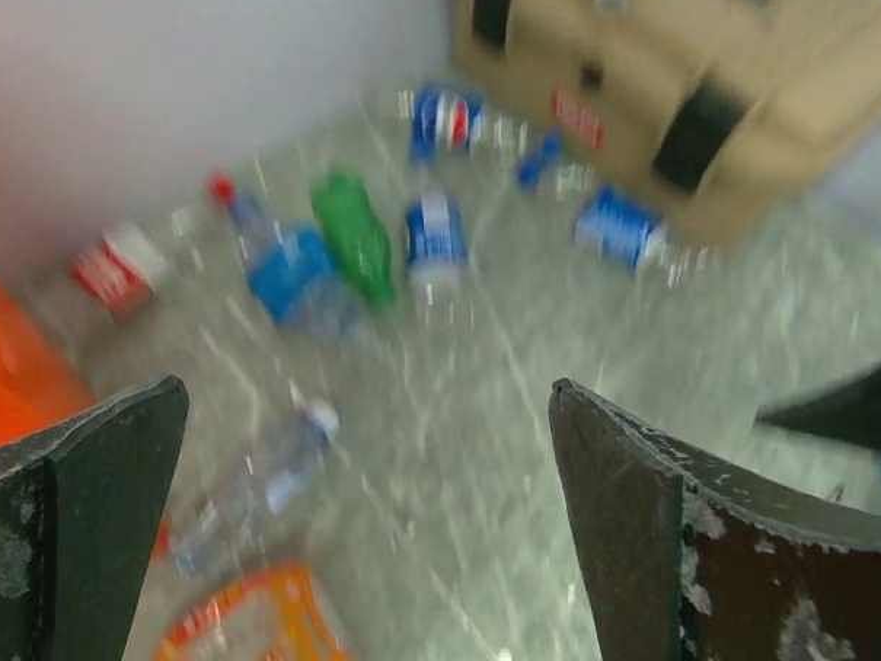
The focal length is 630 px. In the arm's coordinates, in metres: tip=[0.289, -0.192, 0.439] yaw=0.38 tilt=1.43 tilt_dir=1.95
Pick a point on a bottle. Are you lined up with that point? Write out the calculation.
Bottle: pixel (258, 487)
Going straight down, the gripper lands at: (373, 606)
Error right in the image ≈ -0.097 m
Error up in the image ≈ 0.084 m
Image right, in the arm's axes = (cos(yaw), sin(yaw)) = (cos(0.38), sin(0.38)) = (0.929, 0.371)
Image up, in the arm's axes = (-sin(yaw), cos(yaw)) = (-0.371, 0.929)
Move = error right × image right + error up × image up = -0.097 × (0.929, 0.371) + 0.084 × (-0.371, 0.929) = (-0.121, 0.042) m
Target = tip + move = (0.289, -0.192) + (-0.121, 0.042) = (0.168, -0.150) m
Distance to move = √((-0.121)² + 0.042²) = 0.128 m
Lined up (within 0.02 m)? 0.128 ≥ 0.02, so no
